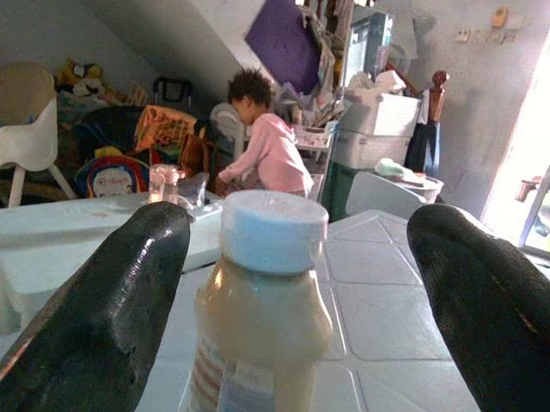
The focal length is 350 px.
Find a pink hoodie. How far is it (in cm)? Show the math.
Pixel: (271, 152)
Opposite edges: (247, 147), (309, 188)
Apparent size = sqrt((309 - 247)^2 + (188 - 147)^2) = 74 px
True size ≈ 29.9 cm
Depth = focal length * true size / apparent size = 350 * 29.9 / 74 = 141.4 cm
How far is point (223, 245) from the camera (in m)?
0.104
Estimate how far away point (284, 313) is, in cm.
10.0
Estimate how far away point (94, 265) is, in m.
0.066
